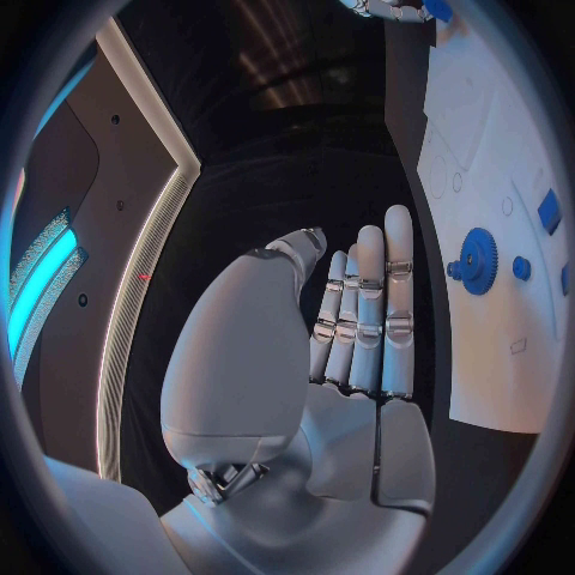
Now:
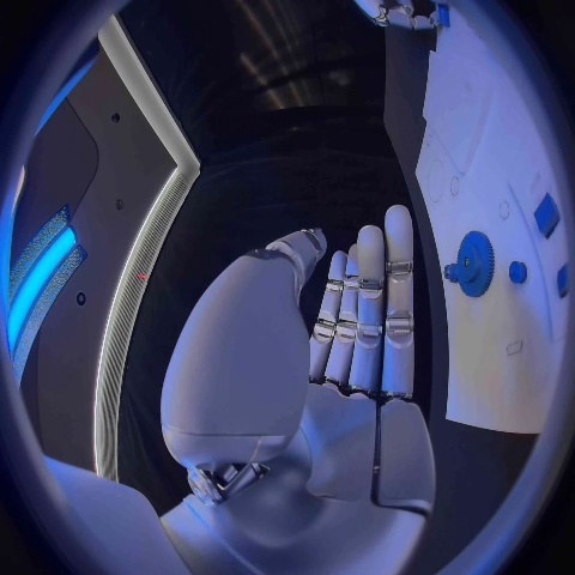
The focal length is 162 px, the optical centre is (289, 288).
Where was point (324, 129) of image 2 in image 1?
[324, 128]
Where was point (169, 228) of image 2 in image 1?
[170, 228]
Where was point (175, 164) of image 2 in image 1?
[175, 164]
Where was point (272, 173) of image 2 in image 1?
[272, 172]
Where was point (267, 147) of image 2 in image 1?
[267, 147]
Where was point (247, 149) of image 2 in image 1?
[247, 148]
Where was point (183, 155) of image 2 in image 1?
[184, 155]
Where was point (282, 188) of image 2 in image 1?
[282, 187]
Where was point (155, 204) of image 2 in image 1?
[155, 205]
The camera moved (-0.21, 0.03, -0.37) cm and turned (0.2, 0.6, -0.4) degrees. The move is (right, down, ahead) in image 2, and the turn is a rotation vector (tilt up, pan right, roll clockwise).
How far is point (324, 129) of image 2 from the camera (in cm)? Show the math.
Same point in image 1: (324, 128)
Lens distortion: too large to triangulate
Depth by eye ~ 102.6 cm
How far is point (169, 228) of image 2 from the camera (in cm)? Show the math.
Same point in image 1: (170, 228)
Lens distortion: too large to triangulate
Depth by eye ~ 145.0 cm
